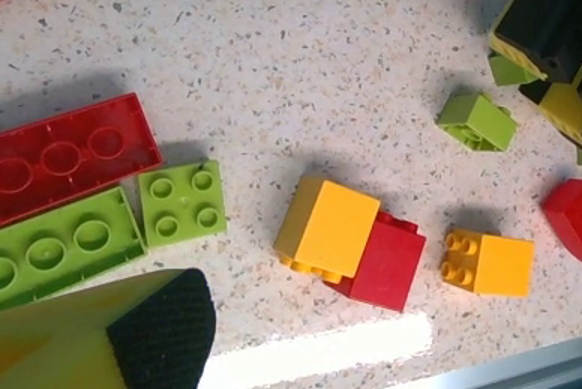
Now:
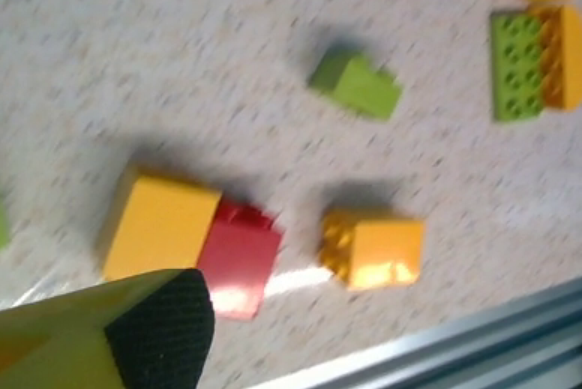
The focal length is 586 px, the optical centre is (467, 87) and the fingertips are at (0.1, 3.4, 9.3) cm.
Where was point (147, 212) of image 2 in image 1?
[330, 208]
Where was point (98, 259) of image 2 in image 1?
[277, 253]
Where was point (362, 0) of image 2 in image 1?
[478, 53]
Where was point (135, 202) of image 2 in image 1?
[322, 198]
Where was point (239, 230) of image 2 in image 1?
[394, 232]
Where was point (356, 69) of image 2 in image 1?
[484, 103]
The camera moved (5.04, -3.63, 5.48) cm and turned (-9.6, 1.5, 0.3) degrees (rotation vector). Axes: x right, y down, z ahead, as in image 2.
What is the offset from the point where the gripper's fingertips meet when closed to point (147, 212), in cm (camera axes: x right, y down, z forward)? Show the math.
Match in image 1: (330, 208)
Lens distortion: small
With the camera's turn undone = (330, 208) rotated by (9.6, -1.5, -0.3) degrees = (317, 109)
Parallax in x = 317 − 147 = 170 px
Pixels from centre = 317 − 467 = -150 px
Depth = (focal length × move right − pixels from centre × move ahead) ÷ parallax = (586 × 5.04 − (-150) × 5.48) ÷ 170 = (2953.44 − (-822)) ÷ 170 = 3775.44 ÷ 170 = 22.2 cm
Right of the camera ≈ -12.3 cm
Down from the camera ≈ 4.8 cm
Offset = (right, down, depth) − fingertips = (-12.3, 4.8, 22.2) − (0.1, 3.4, 9.3) = (-12.4, 1.4, 12.9) cm
Between the fingers? no
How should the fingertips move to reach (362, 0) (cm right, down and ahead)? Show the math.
Match in image 1: (478, 53)
Lens distortion: small
With the camera's turn undone = (478, 53) rotated by (9.6, -1.5, -0.3) degrees = (462, -47)
Parallax in x = 462 − 362 = 100 px
Pixels from centre = 462 − 467 = -5 px
Depth = (focal length × move right − pixels from centre × move ahead) ÷ parallax = (586 × 5.04 − (-5) × 5.48) ÷ 100 = (2953.44 − (-27.4)) ÷ 100 = 2980.84 ÷ 100 = 29.8 cm
Right of the camera = (x − centre x) × depth ÷ focal length = (362 − 467) × 29.8 ÷ 586 = -5.3 cm
Down from the camera = (y − centre y) × depth ÷ focal length = (0 − 87) × 29.8 ÷ 586 = -4.4 cm
Offset = (right, down, depth) − fingertips = (-5.3, -4.4, 29.8) − (0.1, 3.4, 9.3) = (-5.4, -7.8, 20.5) cm
Between the fingers? no
